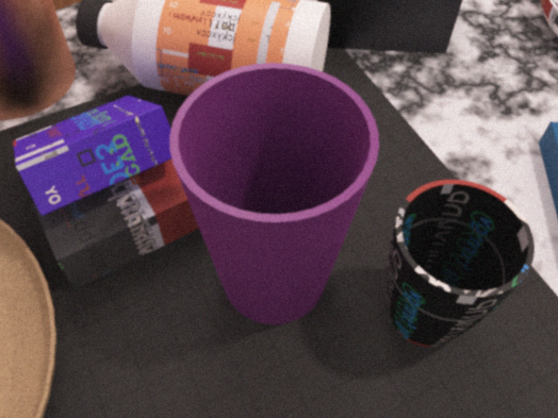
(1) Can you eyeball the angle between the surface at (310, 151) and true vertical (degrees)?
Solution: approx. 6 deg
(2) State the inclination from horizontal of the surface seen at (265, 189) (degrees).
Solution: approx. 84 deg
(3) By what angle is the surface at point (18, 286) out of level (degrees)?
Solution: approx. 23 deg
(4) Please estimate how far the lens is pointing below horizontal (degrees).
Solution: approx. 56 deg
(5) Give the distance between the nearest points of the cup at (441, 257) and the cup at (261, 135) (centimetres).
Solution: approx. 1.6 cm
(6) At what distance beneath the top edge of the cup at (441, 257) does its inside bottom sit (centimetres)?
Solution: approx. 6.8 cm
